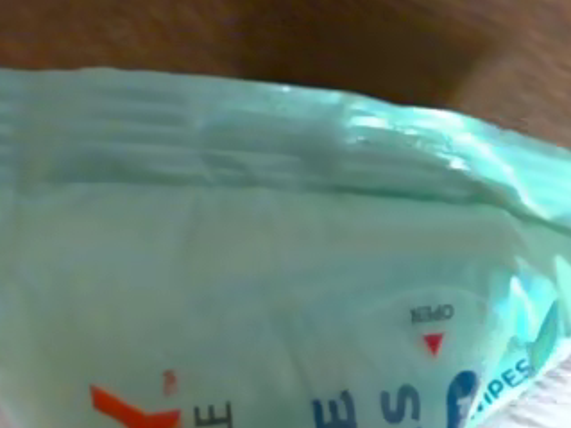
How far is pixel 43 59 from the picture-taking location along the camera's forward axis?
0.09 m

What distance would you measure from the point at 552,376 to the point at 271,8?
0.267 ft

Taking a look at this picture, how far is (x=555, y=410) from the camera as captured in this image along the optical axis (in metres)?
0.11

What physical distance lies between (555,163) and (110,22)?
68 millimetres

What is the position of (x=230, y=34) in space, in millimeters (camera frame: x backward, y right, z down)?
(-86, -8, -26)

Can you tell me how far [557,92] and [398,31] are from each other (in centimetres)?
2.7

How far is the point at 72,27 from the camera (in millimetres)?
86

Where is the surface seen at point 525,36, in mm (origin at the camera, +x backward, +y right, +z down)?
(-87, 36, -26)

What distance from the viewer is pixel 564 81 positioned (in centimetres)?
8.9

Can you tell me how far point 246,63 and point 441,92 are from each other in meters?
0.03

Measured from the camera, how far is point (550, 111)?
0.295 ft

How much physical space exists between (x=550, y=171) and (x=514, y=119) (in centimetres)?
1.0

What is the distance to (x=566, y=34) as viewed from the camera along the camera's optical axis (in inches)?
3.41

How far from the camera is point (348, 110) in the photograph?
8.2 centimetres

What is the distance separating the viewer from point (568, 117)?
0.09m

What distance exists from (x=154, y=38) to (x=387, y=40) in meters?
0.03

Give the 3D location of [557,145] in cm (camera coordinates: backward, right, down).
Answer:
(-9.2, 4.3, -1.1)

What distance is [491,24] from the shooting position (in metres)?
0.09
